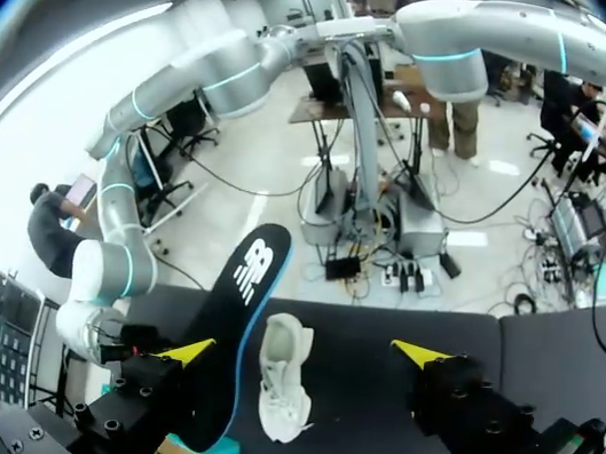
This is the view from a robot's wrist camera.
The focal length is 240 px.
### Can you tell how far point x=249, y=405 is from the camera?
0.447 m.

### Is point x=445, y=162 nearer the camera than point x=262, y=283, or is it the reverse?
Point x=262, y=283.

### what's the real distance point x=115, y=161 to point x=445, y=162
2.126 m.

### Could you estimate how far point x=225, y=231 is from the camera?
1.934 m.

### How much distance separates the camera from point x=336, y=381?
0.443 m.

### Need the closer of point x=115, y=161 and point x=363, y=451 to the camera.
Point x=363, y=451.

